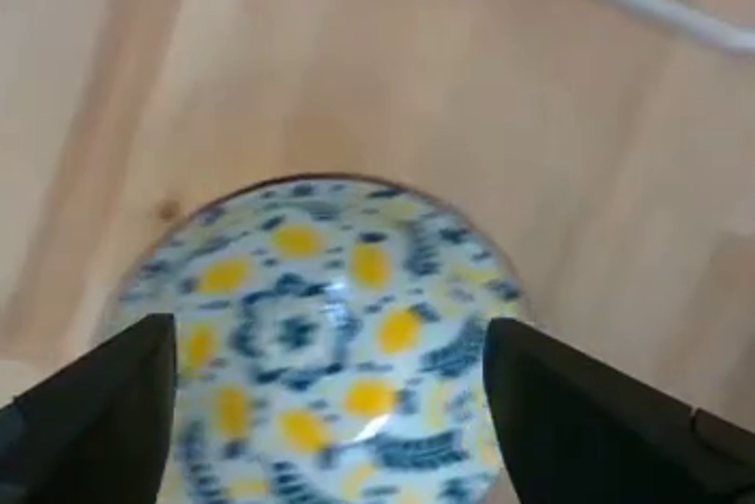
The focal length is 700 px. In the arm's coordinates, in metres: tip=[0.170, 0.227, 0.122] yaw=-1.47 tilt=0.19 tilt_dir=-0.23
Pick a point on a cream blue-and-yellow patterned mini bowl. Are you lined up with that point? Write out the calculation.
Cream blue-and-yellow patterned mini bowl: at (320, 376)
Going straight down, the gripper lands at: (296, 237)
Error right in the picture ≈ 0.008 m
Error up in the picture ≈ -0.049 m
Picture right, in the arm's axes = (cos(yaw), sin(yaw)) = (cos(-1.47), sin(-1.47)) = (0.101, -0.995)
Picture up, in the arm's axes = (-sin(yaw), cos(yaw)) = (0.995, 0.101)
Move = error right × picture right + error up × picture up = 0.008 × (0.101, -0.995) + (-0.049) × (0.995, 0.101) = (-0.048, -0.013) m
Target = tip + move = (0.170, 0.227) + (-0.048, -0.013) = (0.122, 0.214) m
Distance to move = √((-0.048)² + (-0.013)²) = 0.050 m
Lined up (within 0.02 m)? 0.050 ≥ 0.02, so no
